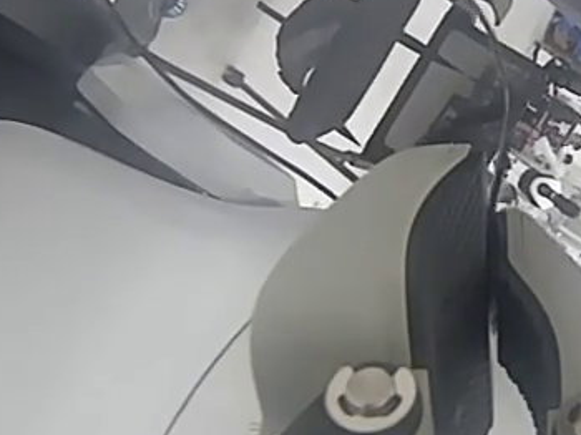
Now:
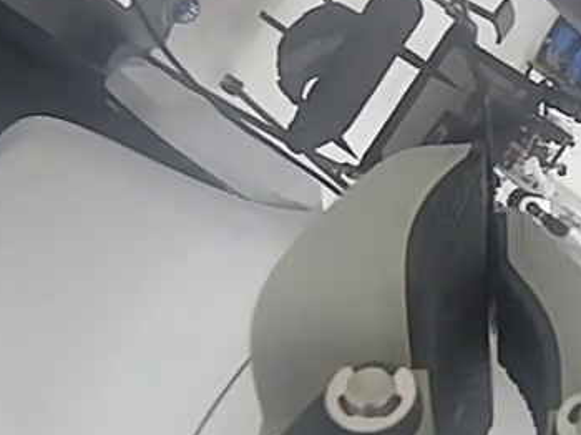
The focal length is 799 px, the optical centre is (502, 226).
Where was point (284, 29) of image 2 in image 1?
[282, 18]
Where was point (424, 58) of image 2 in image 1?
[424, 43]
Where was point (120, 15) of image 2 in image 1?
[103, 13]
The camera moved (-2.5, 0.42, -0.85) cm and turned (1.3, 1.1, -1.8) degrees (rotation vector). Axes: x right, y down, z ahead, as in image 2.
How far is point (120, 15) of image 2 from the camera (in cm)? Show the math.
In image 1: (103, 13)
Lens distortion: too large to triangulate
Depth: about 91.2 cm
